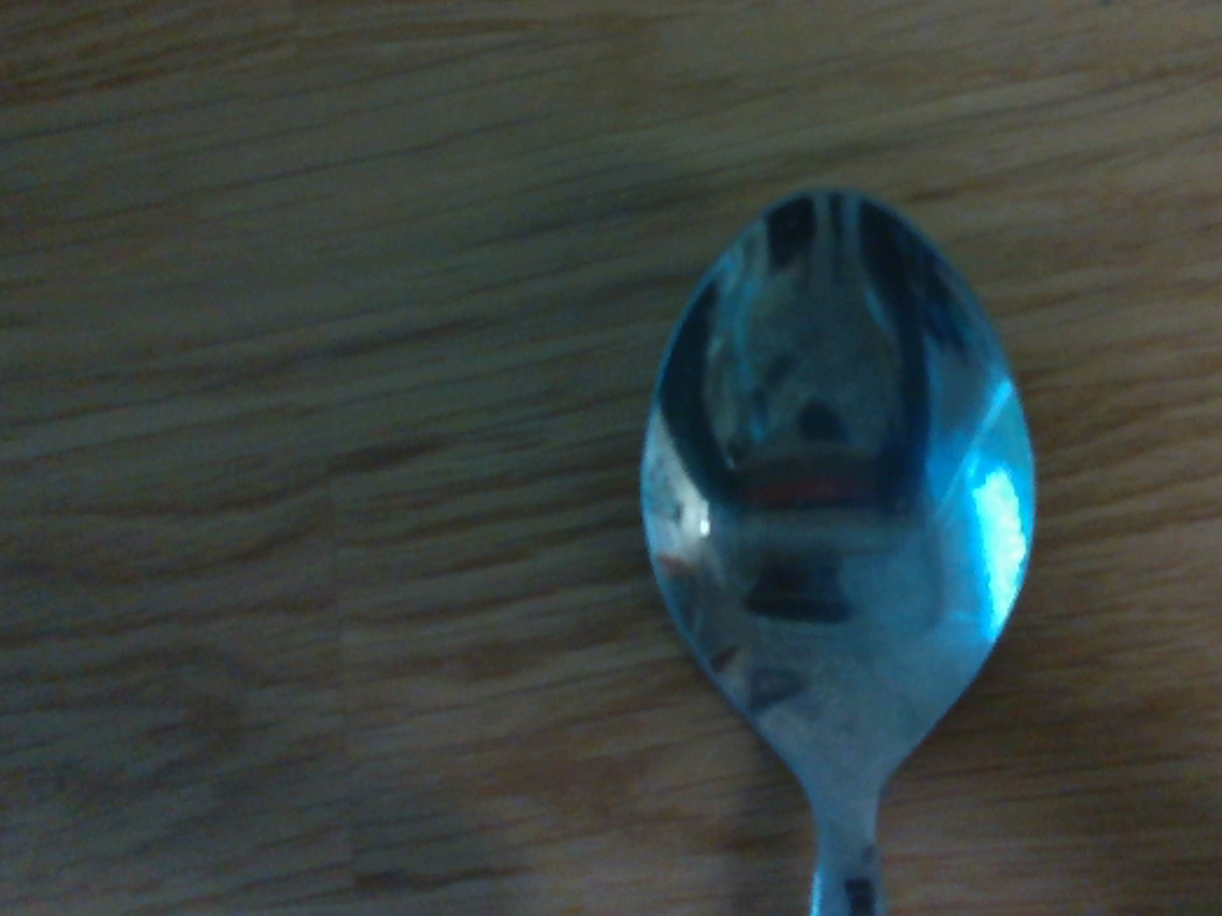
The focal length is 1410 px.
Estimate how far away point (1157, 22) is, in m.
0.17
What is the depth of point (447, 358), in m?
0.17
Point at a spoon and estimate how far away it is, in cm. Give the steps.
Position in the image: (837, 454)
Opposite edges: (650, 553), (1026, 553)
Size in pixels = 1026 - 650 = 376 px
Actual size ~ 4.0 cm
Distance from the camera = focal length * actual size / size in pixels = 1410 * 4.0 / 376 = 15.0 cm
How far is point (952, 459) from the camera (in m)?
0.15
